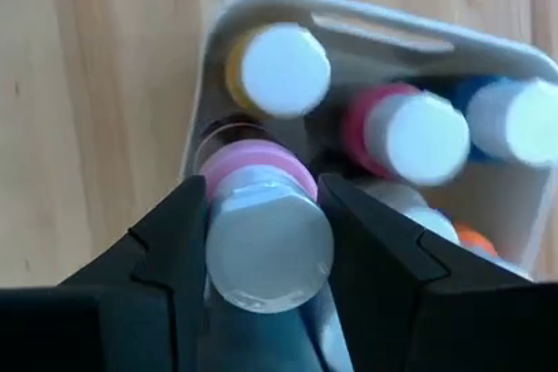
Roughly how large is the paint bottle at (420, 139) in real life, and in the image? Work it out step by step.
Real size ≈ 4.3 cm
Edges: (345, 114), (467, 155)
Apparent size = √((467 − 345)² + (155 − 114)²) = 129 px
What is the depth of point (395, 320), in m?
0.067
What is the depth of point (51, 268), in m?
0.238
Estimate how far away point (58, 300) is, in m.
0.035
